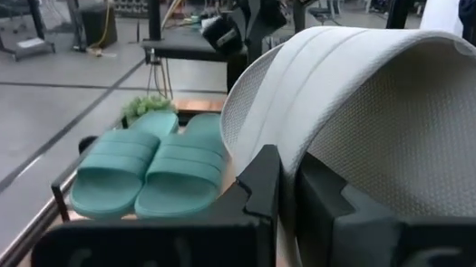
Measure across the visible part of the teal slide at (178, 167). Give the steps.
Actual size ≈ 9.8 cm
Edges: (154, 158), (221, 183)
Size in pixels = √((221 - 154)² + (183 - 158)²) = 72 px
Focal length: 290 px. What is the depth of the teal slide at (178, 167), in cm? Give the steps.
Distance from the camera = focal length · actual size / size in pixels = 290 · 9.8 / 72 = 39.5 cm
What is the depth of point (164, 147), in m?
0.421
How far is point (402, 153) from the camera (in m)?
0.145
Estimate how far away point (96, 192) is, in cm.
37.6
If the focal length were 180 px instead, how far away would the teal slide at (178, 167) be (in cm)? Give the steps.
Distance from the camera = focal length · actual size / size in pixels = 180 · 9.8 / 72 = 24.5 cm
